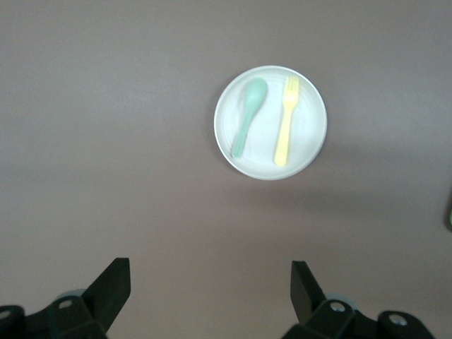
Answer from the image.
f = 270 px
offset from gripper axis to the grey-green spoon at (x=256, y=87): 6.0 cm right, then 18.3 cm up.
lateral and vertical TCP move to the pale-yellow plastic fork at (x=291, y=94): 12.3 cm right, then 17.2 cm up.
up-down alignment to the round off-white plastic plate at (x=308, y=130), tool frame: 11.0 cm up.
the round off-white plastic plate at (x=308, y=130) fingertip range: 40.2 cm.
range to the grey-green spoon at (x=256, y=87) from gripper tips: 38.6 cm.
